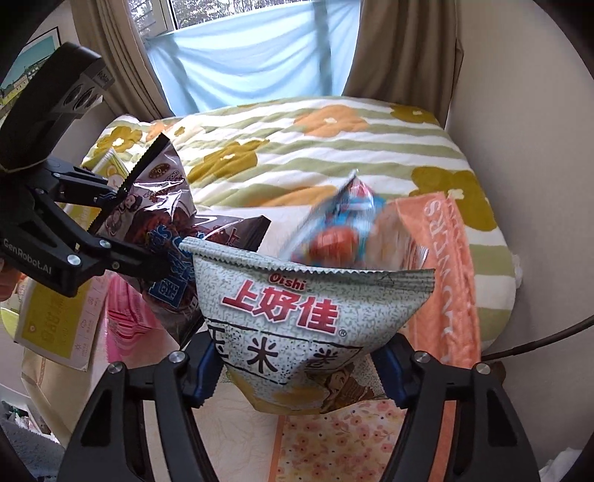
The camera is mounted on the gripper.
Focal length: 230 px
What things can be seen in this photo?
In view are several snack packages, black grippers, a bed with a striped floral cover, an orange-edged cloth, brown curtains, a light blue cloth over a window, and a black cable.
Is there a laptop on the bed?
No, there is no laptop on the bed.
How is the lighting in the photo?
The scene is brightly lit, with daylight coming in at the window.
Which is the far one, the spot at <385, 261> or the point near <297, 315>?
the spot at <385, 261>
